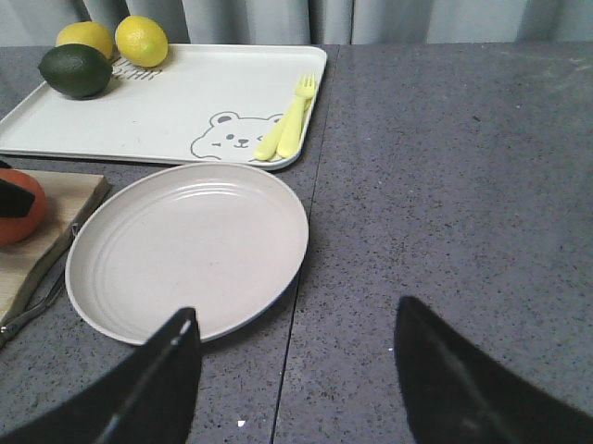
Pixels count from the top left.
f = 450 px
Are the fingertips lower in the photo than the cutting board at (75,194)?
yes

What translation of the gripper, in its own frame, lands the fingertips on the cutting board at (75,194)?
21.6 cm to the left, 7.1 cm down, 33.2 cm forward

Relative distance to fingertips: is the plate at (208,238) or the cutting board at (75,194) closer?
the plate

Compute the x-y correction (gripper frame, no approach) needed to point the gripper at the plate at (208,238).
7.7 cm to the left, 9.3 cm down

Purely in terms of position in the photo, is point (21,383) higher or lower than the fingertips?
lower

